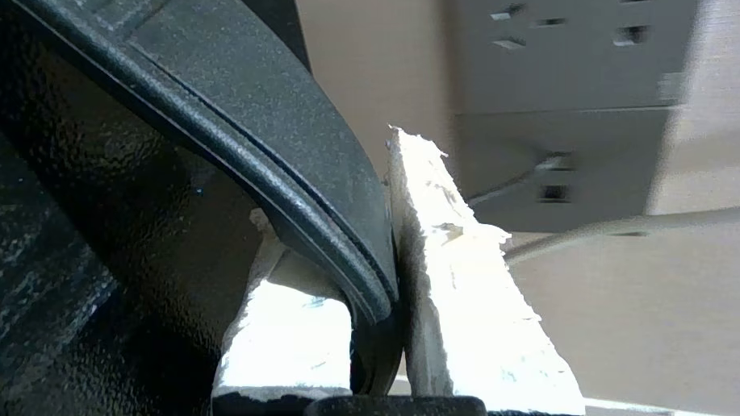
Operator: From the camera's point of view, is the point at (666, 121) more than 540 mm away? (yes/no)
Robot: no
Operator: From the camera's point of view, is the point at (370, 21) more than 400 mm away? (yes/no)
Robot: no
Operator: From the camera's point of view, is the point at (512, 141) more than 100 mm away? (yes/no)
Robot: yes
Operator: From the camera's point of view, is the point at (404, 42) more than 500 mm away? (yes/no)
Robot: no
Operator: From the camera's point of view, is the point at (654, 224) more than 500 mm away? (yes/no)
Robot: no
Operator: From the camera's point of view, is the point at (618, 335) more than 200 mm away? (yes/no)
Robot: yes
